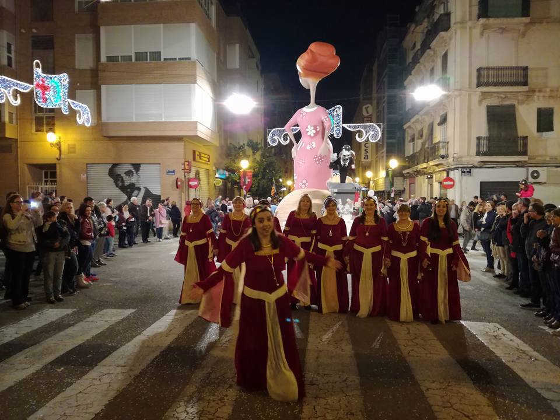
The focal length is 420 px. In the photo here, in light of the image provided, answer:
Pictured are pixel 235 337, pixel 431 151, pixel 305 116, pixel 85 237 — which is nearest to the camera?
pixel 235 337

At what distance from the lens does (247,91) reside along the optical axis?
3606cm

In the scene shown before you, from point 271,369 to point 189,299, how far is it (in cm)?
103

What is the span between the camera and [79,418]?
11.7 ft

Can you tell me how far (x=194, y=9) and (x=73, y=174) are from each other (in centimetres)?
1106

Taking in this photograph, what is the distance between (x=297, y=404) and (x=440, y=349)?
222 centimetres

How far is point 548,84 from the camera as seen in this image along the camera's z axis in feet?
73.0

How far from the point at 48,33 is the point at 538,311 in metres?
26.1

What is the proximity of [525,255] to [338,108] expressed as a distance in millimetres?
10870

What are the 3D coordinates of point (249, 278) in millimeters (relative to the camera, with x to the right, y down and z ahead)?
(-291, 652, 4000)

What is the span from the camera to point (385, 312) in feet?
21.2

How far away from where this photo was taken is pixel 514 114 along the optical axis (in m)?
22.6

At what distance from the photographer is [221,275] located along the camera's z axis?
405 centimetres

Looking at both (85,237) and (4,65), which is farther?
(4,65)

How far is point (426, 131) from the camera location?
2969cm

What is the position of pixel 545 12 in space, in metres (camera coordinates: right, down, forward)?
(14.00, -10.40, 22.16)

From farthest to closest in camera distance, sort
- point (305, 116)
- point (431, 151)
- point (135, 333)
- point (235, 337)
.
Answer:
point (431, 151), point (305, 116), point (135, 333), point (235, 337)

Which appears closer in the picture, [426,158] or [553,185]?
[553,185]

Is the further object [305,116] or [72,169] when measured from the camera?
[72,169]

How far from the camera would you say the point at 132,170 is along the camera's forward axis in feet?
76.4

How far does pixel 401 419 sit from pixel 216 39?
26.9 metres

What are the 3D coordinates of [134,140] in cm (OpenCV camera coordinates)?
(-798, -382, 2308)

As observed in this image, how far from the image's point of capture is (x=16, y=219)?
701 centimetres
